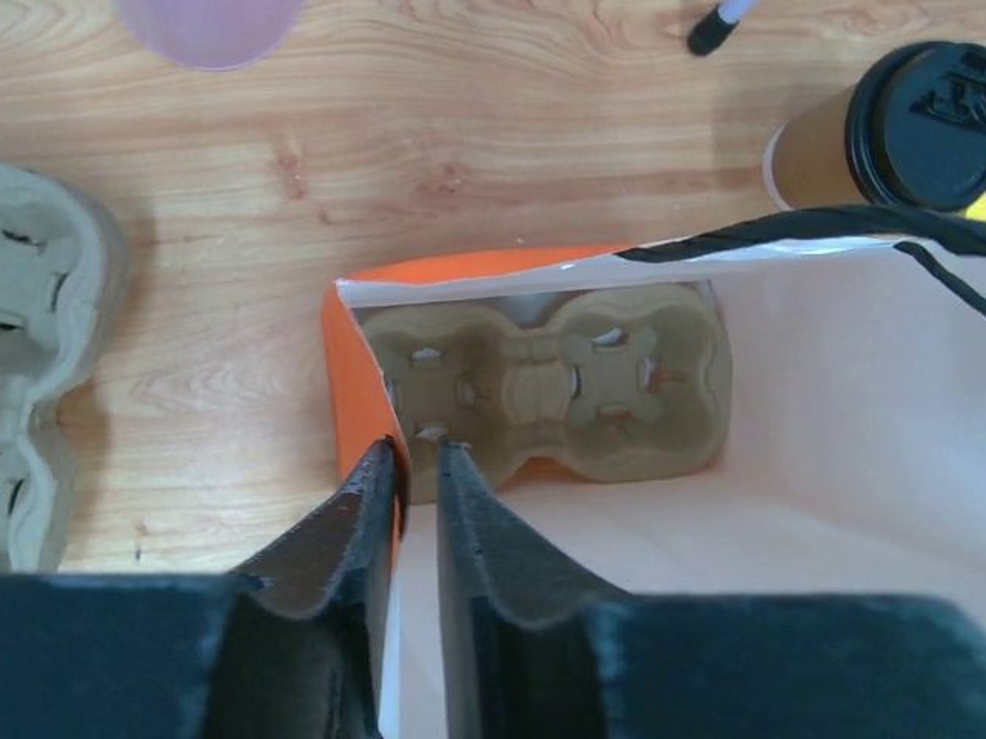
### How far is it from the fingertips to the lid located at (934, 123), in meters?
It's 0.343 meters.

